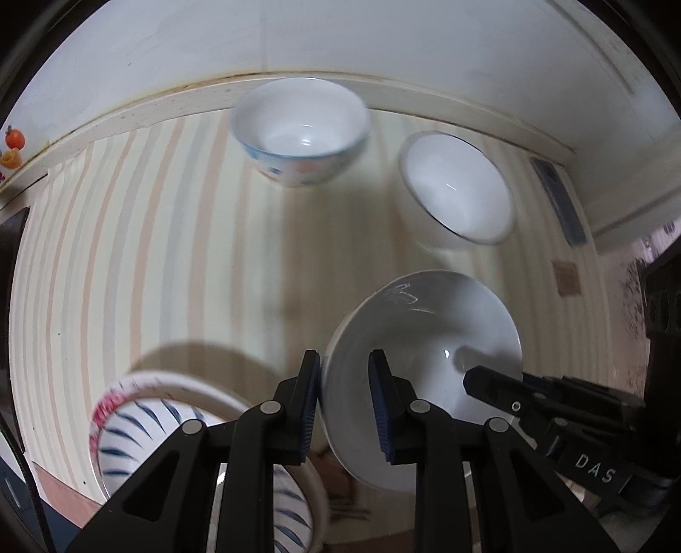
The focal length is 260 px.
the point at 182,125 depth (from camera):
228 millimeters
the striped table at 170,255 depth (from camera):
196 millimeters
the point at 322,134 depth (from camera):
246 millimeters
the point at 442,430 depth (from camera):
61 millimeters
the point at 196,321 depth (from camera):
189 millimeters
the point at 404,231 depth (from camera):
240 millimeters
